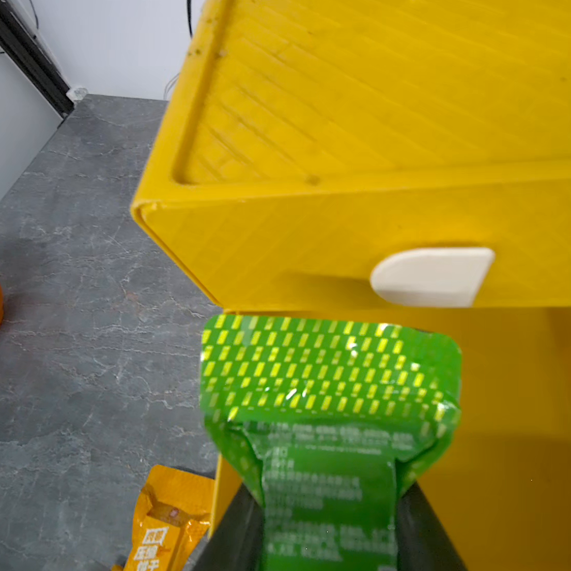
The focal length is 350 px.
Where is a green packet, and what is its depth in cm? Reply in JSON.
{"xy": [327, 402], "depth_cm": 8.5}
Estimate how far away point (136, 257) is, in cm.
38.9
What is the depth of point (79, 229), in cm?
42.0
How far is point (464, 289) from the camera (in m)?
0.123
